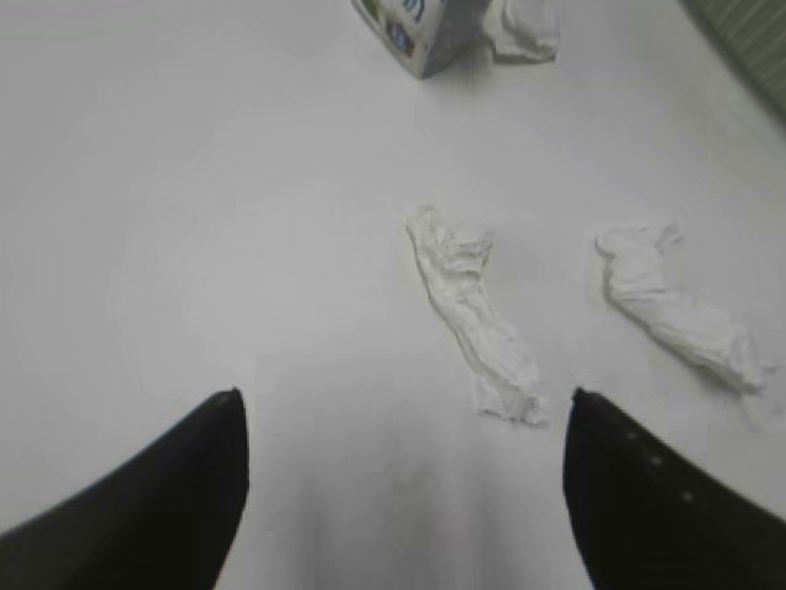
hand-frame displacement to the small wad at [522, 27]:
Right by 6.6 centimeters, up by 8.5 centimeters, forward by 26.1 centimeters.
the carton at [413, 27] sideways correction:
Right by 0.5 centimeters.
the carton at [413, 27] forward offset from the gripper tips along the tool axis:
22.9 centimeters.
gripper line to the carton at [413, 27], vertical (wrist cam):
Up by 8.4 centimeters.
